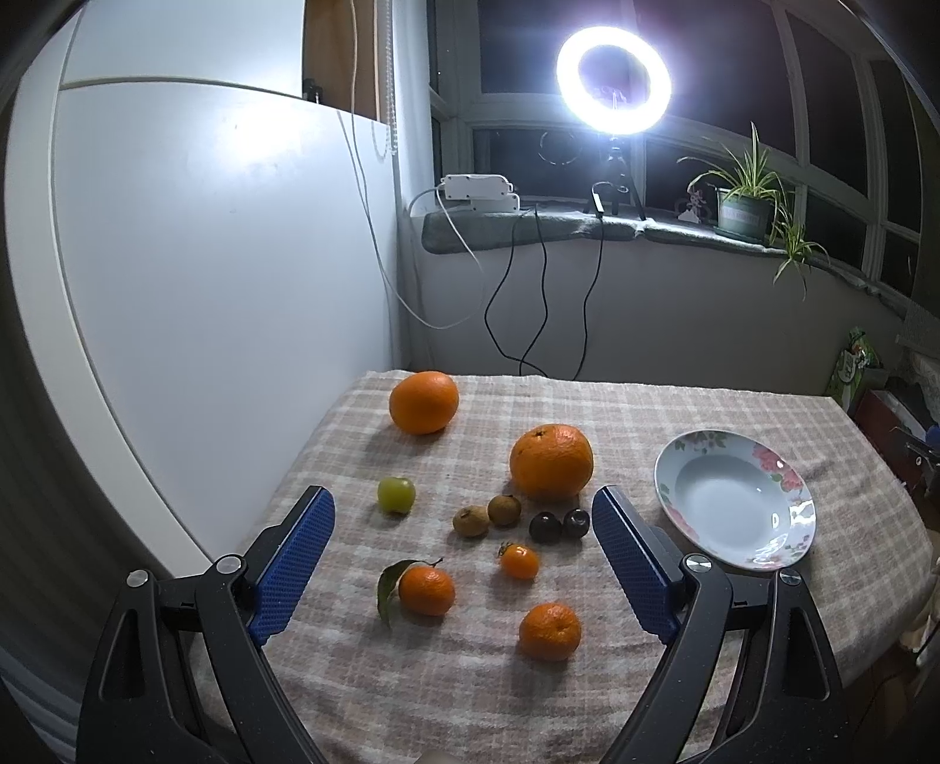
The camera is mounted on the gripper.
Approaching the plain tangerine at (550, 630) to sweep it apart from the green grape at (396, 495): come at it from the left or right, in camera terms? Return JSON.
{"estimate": "left"}

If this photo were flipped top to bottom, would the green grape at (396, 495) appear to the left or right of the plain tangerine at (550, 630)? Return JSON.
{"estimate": "left"}

